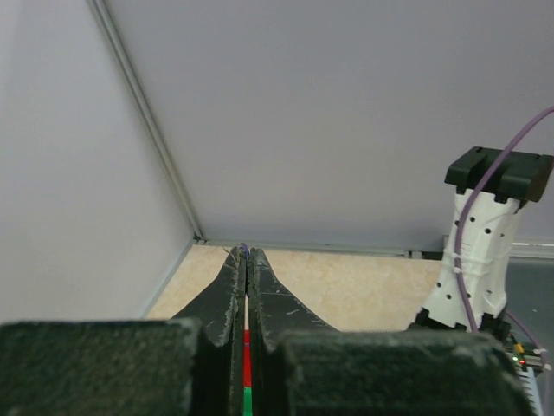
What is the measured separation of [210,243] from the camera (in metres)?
1.187

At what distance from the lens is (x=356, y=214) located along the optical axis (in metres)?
1.002

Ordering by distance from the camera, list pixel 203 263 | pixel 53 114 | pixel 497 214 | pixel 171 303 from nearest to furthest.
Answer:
1. pixel 497 214
2. pixel 53 114
3. pixel 171 303
4. pixel 203 263

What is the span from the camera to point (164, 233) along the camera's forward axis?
107.9cm

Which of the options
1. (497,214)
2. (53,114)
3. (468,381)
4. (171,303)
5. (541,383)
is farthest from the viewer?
(171,303)

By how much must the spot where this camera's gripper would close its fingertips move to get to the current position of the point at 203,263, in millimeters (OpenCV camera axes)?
(-205, 145, 941)

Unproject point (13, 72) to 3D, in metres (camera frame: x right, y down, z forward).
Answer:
(-0.497, -0.256, 0.661)

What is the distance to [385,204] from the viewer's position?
0.959m

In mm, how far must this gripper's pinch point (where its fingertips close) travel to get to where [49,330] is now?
117

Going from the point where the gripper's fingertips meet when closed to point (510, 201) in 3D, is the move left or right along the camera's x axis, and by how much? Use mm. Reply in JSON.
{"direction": "right", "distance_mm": 293}

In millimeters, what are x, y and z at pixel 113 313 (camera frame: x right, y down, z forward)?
(-406, 262, 898)

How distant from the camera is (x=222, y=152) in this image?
1.006 m

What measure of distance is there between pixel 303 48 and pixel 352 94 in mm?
142

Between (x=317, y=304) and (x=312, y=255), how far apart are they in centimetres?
16.5

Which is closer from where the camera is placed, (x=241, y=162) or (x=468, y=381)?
(x=468, y=381)

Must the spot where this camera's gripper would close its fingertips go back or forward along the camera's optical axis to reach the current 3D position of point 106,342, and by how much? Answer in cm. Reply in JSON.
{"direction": "back", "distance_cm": 11.6}

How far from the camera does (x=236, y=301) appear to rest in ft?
0.292

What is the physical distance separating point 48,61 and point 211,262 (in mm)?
650

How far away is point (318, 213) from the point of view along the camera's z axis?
103.8 cm

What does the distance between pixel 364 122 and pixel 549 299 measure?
515mm

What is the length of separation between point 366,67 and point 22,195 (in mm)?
724

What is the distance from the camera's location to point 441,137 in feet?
2.686

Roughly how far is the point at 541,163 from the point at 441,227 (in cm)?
49.4

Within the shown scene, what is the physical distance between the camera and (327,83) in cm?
81.4

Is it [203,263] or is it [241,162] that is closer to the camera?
[241,162]

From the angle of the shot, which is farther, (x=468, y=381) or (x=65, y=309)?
(x=65, y=309)

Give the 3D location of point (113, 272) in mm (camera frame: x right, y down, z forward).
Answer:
(-405, 160, 897)
